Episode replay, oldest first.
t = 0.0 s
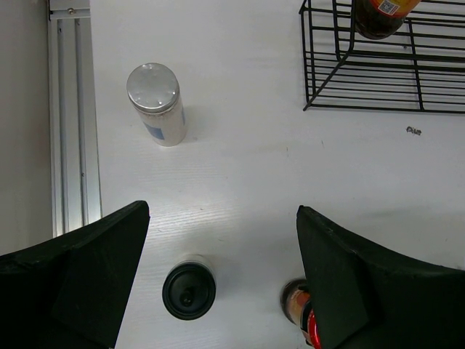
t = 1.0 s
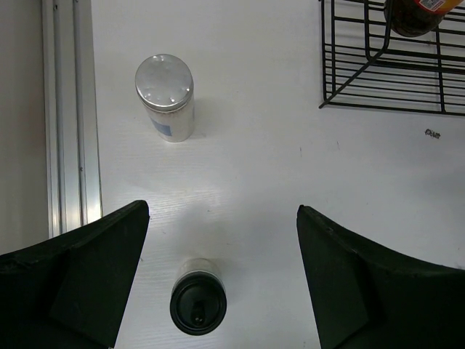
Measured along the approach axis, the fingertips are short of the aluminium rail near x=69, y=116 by 261 mm.
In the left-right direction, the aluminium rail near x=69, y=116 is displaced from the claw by 245 mm left.
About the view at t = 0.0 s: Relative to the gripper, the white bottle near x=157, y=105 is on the left.
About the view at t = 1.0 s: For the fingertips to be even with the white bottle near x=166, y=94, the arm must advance 160 mm.
